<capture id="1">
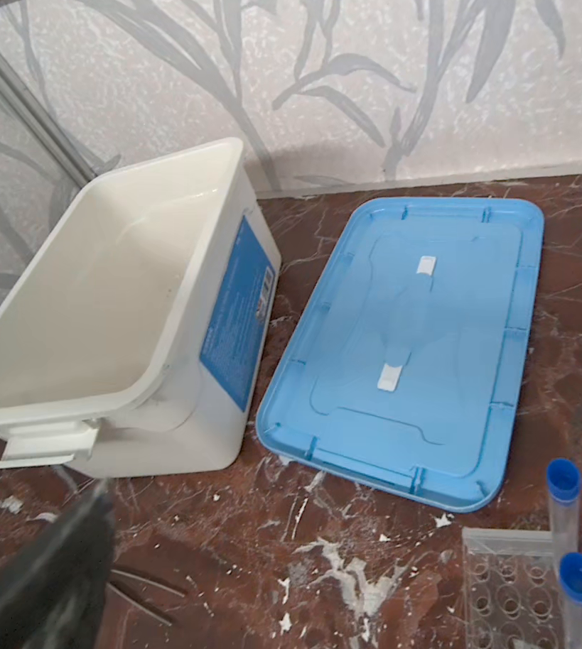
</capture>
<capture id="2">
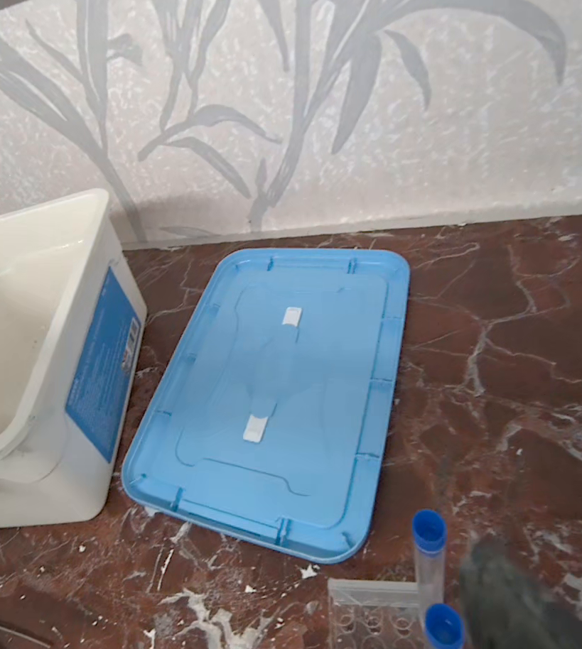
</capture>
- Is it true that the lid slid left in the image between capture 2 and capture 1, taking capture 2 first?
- No.
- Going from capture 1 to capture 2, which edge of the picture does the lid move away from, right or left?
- Right.
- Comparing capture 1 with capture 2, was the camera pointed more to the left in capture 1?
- Yes.
